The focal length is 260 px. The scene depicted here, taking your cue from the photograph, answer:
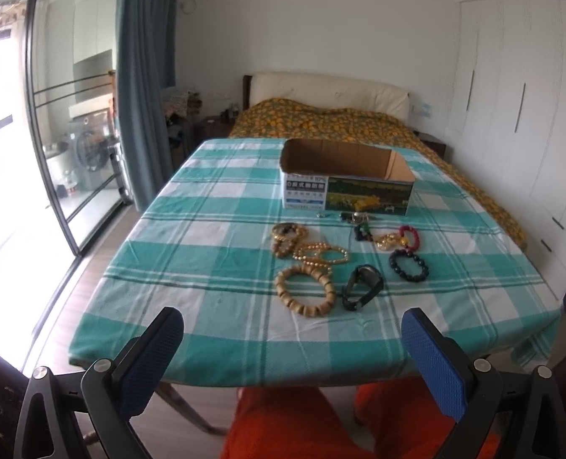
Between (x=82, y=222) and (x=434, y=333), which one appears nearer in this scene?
(x=434, y=333)

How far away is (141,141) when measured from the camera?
1655mm

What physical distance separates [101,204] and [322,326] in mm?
2169

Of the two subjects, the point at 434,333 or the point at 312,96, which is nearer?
the point at 434,333

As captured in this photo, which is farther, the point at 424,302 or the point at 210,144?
the point at 210,144

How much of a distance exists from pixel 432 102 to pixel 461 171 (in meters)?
0.885

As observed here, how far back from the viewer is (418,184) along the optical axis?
686 millimetres

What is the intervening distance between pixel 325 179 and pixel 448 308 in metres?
0.327

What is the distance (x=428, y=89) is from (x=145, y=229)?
315.4cm

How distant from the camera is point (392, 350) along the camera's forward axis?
0.276 m

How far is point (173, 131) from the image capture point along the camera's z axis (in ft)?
7.058

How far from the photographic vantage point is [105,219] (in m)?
1.758

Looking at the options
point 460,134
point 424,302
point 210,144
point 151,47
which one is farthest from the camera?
point 460,134

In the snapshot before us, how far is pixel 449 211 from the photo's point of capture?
0.568 m

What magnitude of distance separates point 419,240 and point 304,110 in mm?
2129

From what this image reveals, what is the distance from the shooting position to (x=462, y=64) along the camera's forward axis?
1980 mm

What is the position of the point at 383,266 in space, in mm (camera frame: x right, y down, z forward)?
(166, 62, 406)

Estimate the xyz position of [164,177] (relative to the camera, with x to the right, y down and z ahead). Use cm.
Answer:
(-101.7, -44.6, 204.1)

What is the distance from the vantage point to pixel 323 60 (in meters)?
2.262

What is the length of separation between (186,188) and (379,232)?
466mm

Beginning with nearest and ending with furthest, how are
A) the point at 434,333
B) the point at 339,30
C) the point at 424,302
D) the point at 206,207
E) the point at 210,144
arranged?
the point at 434,333, the point at 424,302, the point at 206,207, the point at 210,144, the point at 339,30

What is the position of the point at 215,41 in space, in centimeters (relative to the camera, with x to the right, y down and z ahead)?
(-72.2, -197.5, 213.5)

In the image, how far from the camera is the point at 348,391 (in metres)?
0.831
